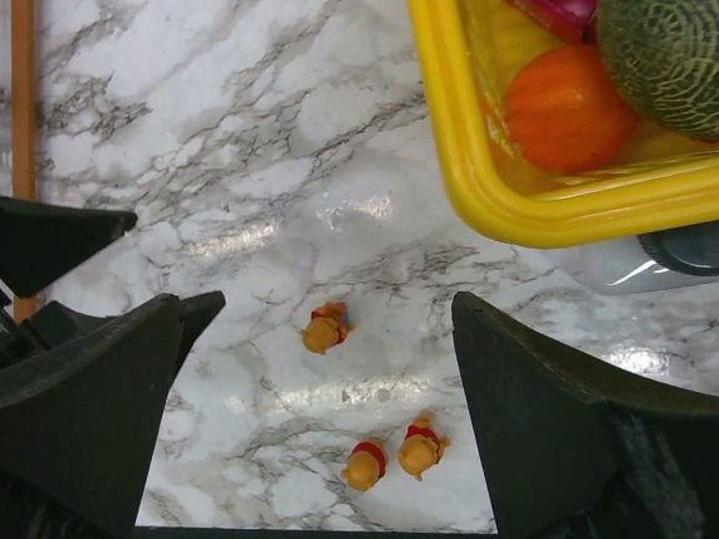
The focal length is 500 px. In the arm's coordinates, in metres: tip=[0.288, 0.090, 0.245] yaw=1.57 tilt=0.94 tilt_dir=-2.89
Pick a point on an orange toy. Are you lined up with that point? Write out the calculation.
Orange toy: pixel (570, 121)
Going straight down, the gripper lands at: (425, 272)
Offset right in the image: about 0.092 m
Offset up in the image: about 0.087 m
Image right, in the arm's axes = (cos(yaw), sin(yaw)) = (cos(1.57), sin(1.57)) = (0.001, 1.000)
Image up, in the arm's axes = (-sin(yaw), cos(yaw)) = (-1.000, 0.001)
Move = offset right * image right + offset up * image up = 0.092 * (0.001, 1.000) + 0.087 * (-1.000, 0.001) = (-0.087, 0.092) m
Target = tip + move = (0.288, 0.090) + (-0.087, 0.092) = (0.201, 0.182) m
Distance to move = sqrt((-0.087)^2 + 0.092^2) = 0.127 m
Lined up (within 0.02 m)? 0.127 >= 0.02, so no
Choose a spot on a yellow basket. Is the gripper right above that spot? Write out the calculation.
Yellow basket: pixel (670, 180)
Going straight down, the gripper lands at: (425, 272)
Offset right in the image: about 0.092 m
Offset up in the image: about 0.032 m
Image right, in the arm's axes = (cos(yaw), sin(yaw)) = (cos(1.57), sin(1.57)) = (0.001, 1.000)
Image up, in the arm's axes = (-sin(yaw), cos(yaw)) = (-1.000, 0.001)
Move = offset right * image right + offset up * image up = 0.092 * (0.001, 1.000) + 0.032 * (-1.000, 0.001) = (-0.032, 0.092) m
Target = tip + move = (0.288, 0.090) + (-0.032, 0.092) = (0.256, 0.182) m
Distance to move = sqrt((-0.032)^2 + 0.092^2) = 0.097 m
Lined up (within 0.02 m)? 0.097 >= 0.02, so no
